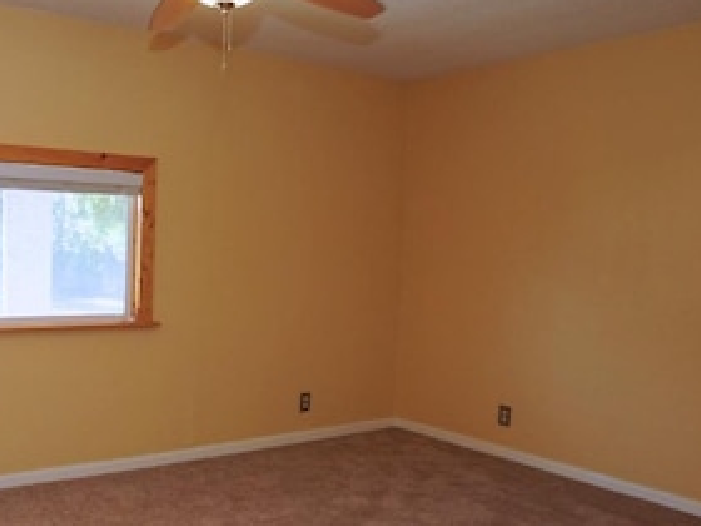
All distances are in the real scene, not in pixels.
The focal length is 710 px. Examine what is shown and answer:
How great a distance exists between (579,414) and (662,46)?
6.51 feet

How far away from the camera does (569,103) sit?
4357mm

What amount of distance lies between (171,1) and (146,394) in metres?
2.30

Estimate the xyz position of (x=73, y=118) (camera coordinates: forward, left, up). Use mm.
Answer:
(3441, 1432, 749)

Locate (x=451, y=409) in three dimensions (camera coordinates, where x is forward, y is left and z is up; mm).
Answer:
(4887, -609, -959)

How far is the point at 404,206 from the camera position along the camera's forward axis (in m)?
5.14

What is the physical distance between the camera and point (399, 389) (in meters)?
5.16

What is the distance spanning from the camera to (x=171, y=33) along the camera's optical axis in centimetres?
371

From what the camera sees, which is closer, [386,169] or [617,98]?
[617,98]

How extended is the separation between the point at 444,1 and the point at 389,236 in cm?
194

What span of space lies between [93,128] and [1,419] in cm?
157

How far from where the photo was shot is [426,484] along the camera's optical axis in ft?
13.0

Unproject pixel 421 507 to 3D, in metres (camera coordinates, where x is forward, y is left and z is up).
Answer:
(3.62, -0.31, -1.19)

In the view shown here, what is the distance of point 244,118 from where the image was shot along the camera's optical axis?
13.8 feet

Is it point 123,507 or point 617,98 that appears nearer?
point 123,507

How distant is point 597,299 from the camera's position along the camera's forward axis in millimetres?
4265

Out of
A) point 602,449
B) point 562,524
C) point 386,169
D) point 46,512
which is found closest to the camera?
point 46,512

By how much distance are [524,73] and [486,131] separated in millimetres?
394

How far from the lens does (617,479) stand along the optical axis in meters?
4.18

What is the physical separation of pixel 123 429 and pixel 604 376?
263 cm

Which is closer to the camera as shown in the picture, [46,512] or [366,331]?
[46,512]

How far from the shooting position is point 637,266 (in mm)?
4123

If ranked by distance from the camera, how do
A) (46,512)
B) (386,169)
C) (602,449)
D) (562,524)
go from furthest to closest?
(386,169)
(602,449)
(562,524)
(46,512)
